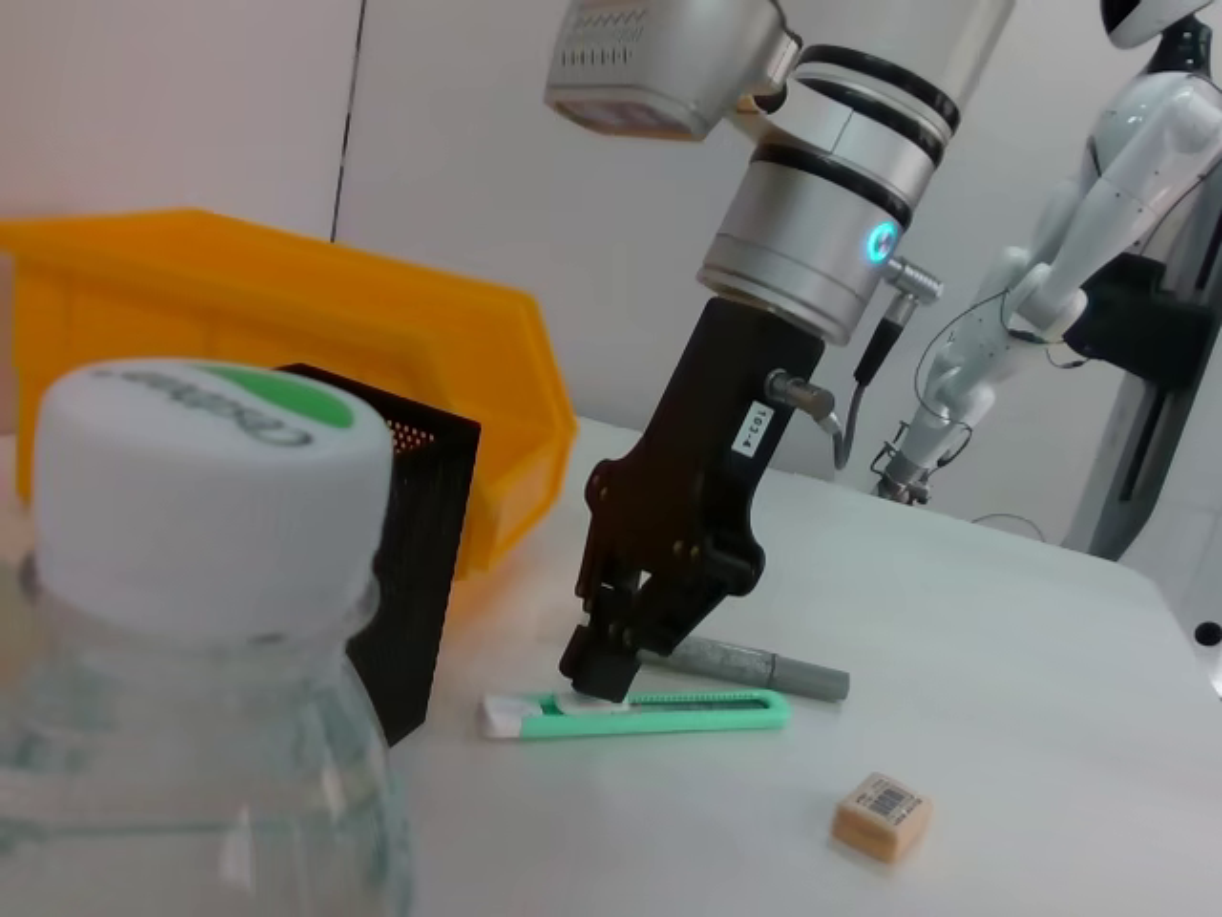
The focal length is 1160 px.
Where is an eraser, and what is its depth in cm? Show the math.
Pixel: (883, 816)
Opposite edges: (842, 799), (920, 838)
Size in the image = √((920 - 842)² + (838 - 799)²) = 87 px
Physical size ≈ 3.0 cm
Depth = focal length · physical size / size in the image = 1160 · 3.0 / 87 = 40.0 cm
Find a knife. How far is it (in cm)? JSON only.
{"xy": [667, 709], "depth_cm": 42.8}
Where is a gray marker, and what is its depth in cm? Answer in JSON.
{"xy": [755, 665], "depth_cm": 47.4}
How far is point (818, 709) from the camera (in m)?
0.469
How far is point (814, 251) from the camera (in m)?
0.358
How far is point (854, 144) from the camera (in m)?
0.355
